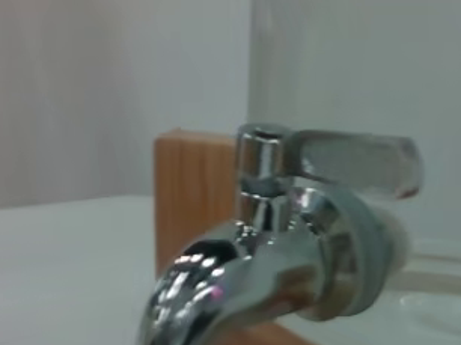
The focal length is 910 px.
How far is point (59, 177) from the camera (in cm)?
88.7
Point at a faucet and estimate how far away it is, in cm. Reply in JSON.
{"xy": [264, 253], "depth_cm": 20.7}
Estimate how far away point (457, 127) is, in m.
0.204
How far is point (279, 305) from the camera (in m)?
0.213
